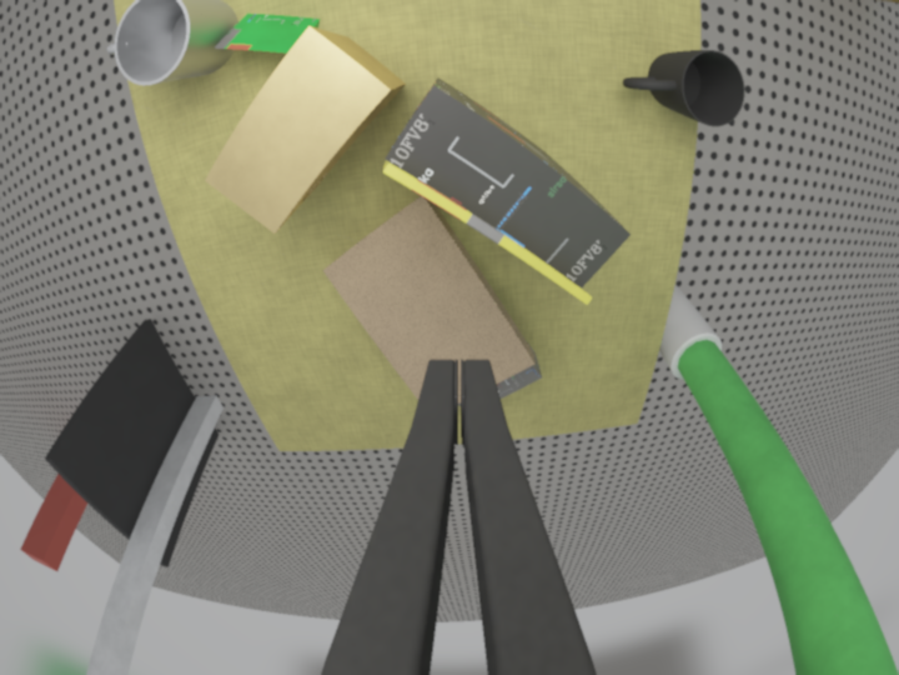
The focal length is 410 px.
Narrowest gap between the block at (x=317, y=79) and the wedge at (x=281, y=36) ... 1.7 cm
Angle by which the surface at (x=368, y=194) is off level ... 0 deg
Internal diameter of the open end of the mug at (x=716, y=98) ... 7.1 cm
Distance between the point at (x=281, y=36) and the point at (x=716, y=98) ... 42.1 cm
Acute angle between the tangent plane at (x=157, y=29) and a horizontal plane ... 90 deg
